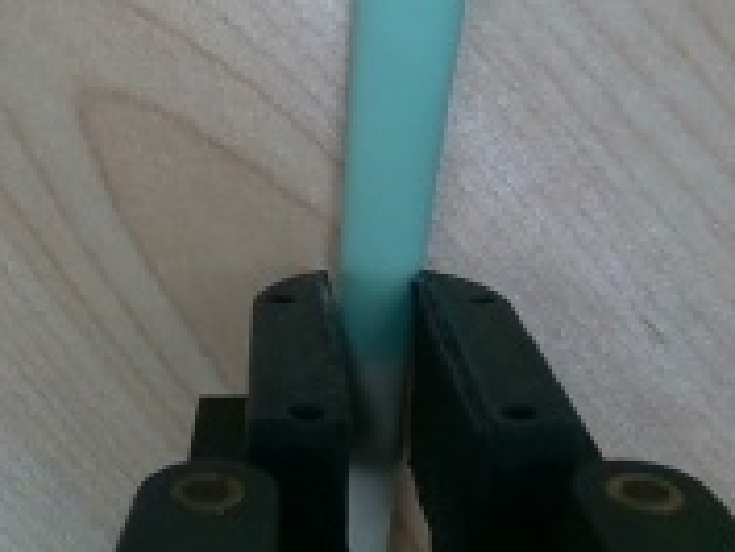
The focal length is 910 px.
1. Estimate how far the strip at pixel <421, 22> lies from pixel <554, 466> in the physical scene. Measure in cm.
4.3 cm
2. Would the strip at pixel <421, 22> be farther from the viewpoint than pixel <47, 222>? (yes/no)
no
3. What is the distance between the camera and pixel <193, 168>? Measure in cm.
11.0 cm
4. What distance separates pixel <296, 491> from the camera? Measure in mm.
74 mm
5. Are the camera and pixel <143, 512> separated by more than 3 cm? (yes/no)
yes
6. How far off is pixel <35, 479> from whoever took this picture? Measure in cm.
11.1 cm
